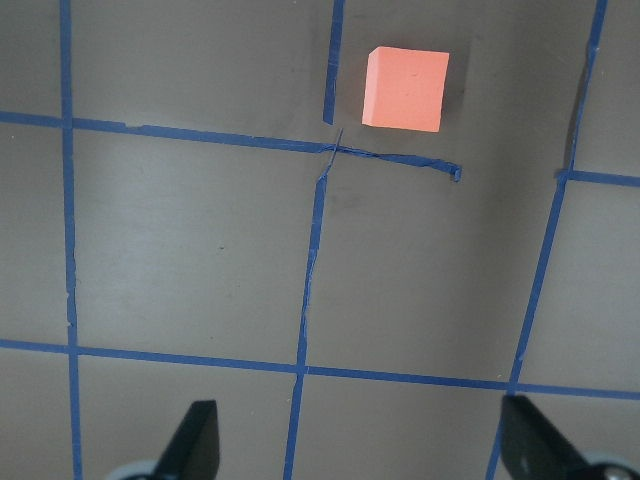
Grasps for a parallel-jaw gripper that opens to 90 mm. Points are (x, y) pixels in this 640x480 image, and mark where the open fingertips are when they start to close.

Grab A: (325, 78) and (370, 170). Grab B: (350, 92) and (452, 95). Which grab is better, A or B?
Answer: B

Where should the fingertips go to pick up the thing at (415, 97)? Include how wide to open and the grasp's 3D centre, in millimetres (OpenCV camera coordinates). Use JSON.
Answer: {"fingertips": [[357, 87], [446, 95]], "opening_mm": 78, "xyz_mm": [70, -131, 404]}

